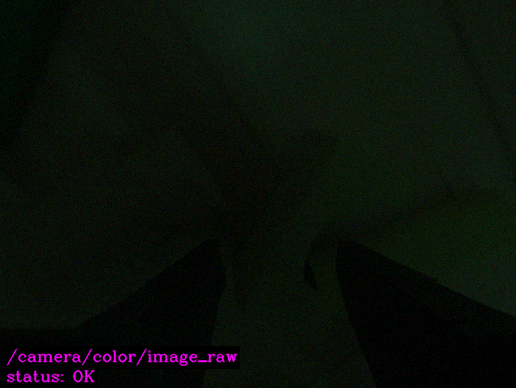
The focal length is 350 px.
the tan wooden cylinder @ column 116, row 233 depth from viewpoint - 0.100 meters
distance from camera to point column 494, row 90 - 0.126 meters
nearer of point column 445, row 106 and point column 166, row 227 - point column 166, row 227
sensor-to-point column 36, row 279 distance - 0.101 meters
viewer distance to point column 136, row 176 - 0.101 meters
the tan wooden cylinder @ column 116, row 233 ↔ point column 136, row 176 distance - 0.017 meters
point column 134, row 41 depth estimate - 0.112 meters
